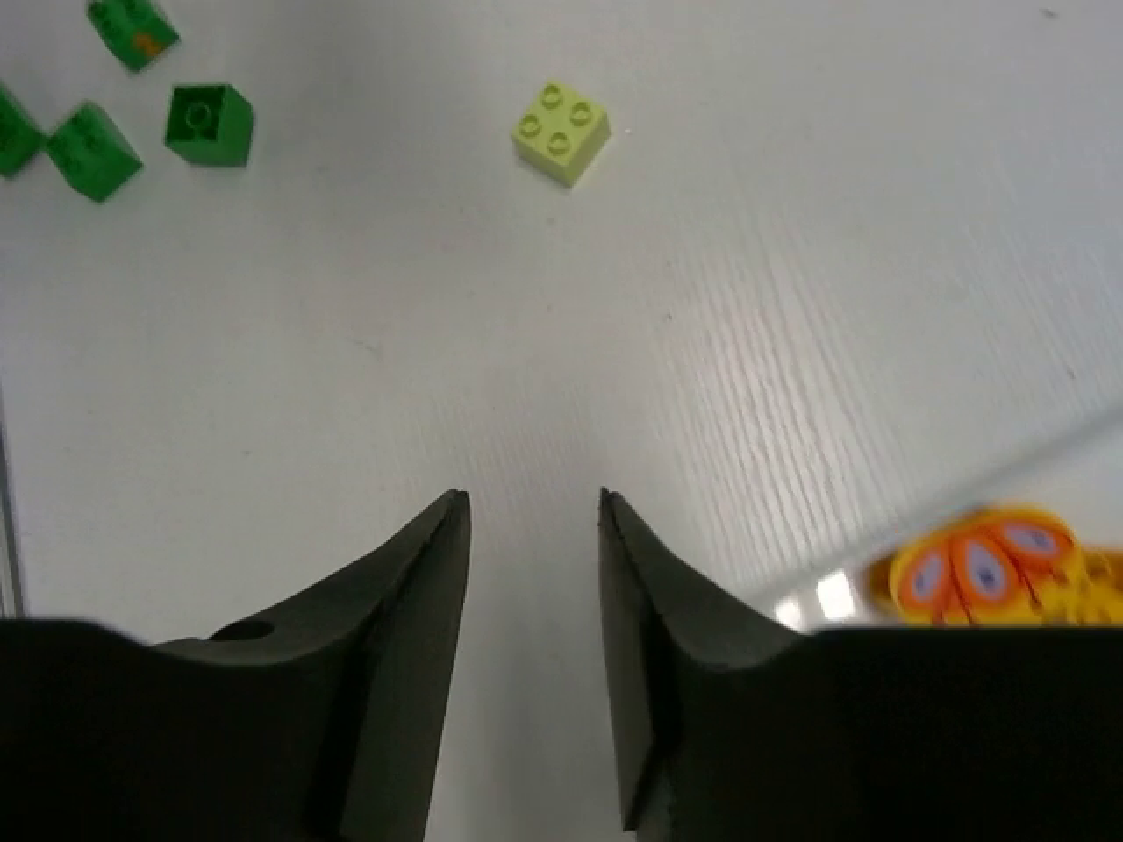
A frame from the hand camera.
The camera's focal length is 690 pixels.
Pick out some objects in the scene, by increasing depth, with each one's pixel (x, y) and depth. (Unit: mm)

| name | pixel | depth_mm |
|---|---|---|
| clear plastic container | [1039, 541] | 230 |
| orange and yellow toy | [1016, 563] | 231 |
| green toy block | [562, 132] | 294 |
| green toy block | [213, 125] | 335 |
| green toy block | [88, 149] | 342 |

